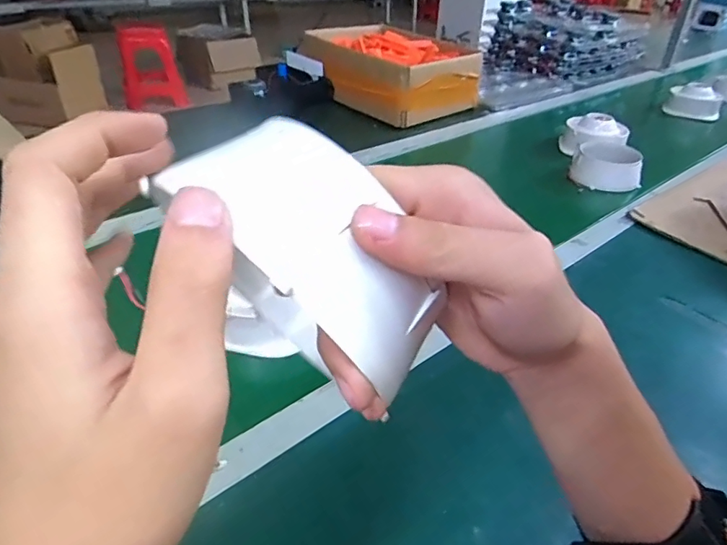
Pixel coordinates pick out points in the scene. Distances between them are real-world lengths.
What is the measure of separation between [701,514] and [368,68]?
3.161ft

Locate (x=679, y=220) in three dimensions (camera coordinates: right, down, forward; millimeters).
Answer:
(518, -84, 757)

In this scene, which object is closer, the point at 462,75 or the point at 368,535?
the point at 368,535

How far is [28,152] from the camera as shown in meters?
0.144

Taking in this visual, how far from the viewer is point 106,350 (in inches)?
5.49

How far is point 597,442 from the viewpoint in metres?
0.215

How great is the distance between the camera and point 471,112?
1.139 metres

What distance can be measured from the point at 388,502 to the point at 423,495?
2.7cm

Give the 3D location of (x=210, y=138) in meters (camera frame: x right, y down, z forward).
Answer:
(-0.347, -0.307, 1.165)

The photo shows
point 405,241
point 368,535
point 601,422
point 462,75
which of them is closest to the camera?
point 405,241

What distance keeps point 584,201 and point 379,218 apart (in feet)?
2.640

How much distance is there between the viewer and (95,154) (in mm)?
157

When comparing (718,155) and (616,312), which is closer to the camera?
(616,312)

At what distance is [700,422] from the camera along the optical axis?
44.9cm

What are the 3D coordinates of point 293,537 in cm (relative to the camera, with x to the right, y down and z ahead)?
(-4.8, 18.6, 35.0)

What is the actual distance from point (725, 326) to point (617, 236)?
191mm

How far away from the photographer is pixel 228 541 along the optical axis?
0.341m

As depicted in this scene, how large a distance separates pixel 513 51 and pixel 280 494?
1.459 metres

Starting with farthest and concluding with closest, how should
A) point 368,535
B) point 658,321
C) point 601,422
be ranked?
point 658,321, point 368,535, point 601,422

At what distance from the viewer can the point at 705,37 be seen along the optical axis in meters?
1.963

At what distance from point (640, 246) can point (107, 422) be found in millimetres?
723

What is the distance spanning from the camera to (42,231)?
14.0 cm
